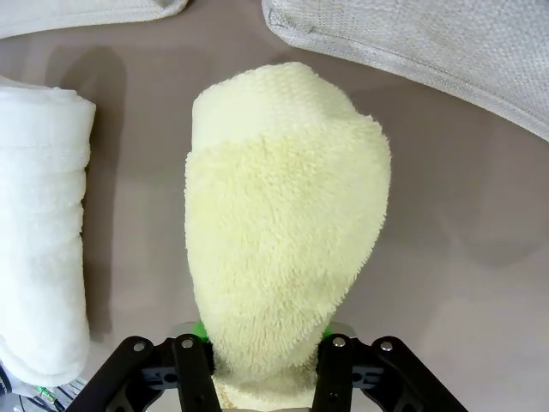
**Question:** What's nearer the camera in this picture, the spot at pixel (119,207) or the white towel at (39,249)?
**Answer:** white towel at (39,249)

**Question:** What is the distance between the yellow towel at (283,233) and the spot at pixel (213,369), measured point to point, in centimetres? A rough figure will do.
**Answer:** 6

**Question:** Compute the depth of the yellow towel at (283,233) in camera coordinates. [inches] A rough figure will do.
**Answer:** 3

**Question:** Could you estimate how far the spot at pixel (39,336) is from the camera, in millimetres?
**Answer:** 146

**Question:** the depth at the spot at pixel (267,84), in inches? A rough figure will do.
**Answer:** 4

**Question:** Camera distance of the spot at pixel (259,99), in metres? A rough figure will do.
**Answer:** 0.09

